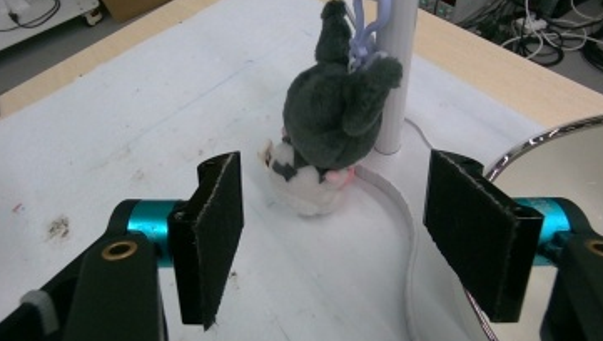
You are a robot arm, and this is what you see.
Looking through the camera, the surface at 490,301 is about 7.9 centimeters away.
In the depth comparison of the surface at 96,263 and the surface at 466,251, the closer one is the surface at 96,263.
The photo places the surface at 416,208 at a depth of 24.1 centimeters.
